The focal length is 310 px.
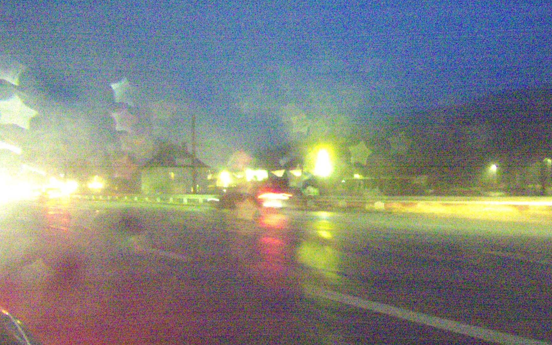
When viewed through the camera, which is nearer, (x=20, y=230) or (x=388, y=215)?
(x=20, y=230)

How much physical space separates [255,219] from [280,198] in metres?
2.13

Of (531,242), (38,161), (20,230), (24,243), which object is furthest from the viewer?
(38,161)

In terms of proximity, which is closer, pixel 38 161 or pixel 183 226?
pixel 183 226

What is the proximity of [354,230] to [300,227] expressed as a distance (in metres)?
1.86

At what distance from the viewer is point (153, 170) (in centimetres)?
7533

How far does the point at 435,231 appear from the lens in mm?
9050

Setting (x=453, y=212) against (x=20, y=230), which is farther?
(x=453, y=212)

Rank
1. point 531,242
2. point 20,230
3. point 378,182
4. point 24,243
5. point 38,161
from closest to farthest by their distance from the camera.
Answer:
point 531,242, point 24,243, point 20,230, point 38,161, point 378,182

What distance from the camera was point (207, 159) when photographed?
40.0 metres

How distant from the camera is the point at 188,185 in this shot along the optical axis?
256ft

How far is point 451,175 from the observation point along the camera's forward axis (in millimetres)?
61789

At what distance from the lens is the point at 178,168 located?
75932 millimetres

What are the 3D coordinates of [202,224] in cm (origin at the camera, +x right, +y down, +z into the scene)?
(-268, 185, 1118)

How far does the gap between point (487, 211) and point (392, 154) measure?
143 feet

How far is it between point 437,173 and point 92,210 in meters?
74.4

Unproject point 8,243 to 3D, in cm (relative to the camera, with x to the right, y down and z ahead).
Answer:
(-700, 182, 788)

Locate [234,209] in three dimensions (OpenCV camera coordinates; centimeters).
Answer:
(-216, 186, 1612)

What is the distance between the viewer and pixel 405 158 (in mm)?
53173

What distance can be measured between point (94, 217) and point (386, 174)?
4910cm

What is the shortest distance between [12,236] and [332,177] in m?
49.6

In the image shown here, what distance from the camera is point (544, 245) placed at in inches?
270

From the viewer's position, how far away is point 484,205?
15140 millimetres
